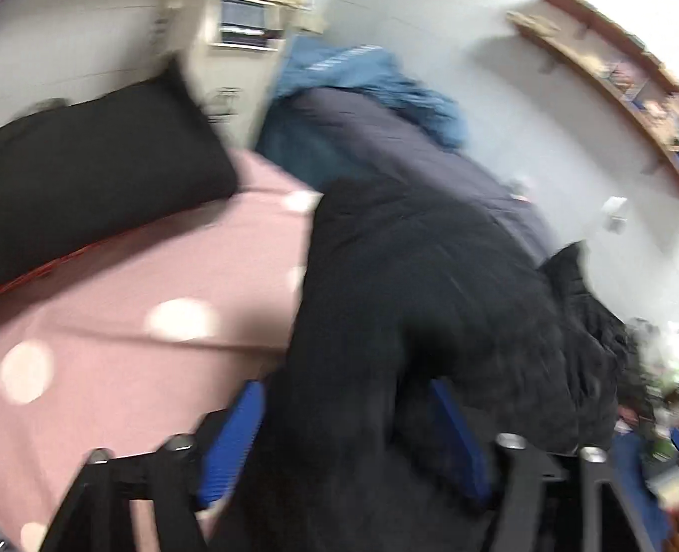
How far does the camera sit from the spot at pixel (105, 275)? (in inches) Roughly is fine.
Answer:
about 11 inches
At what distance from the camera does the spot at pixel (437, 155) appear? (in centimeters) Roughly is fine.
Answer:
about 121 centimeters
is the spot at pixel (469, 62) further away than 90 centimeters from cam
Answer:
yep
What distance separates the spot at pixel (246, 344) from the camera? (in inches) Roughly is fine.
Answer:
about 13 inches
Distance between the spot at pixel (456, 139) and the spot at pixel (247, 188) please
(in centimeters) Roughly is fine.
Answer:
about 116 centimeters
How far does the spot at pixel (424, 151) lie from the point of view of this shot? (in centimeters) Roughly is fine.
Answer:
about 114 centimeters
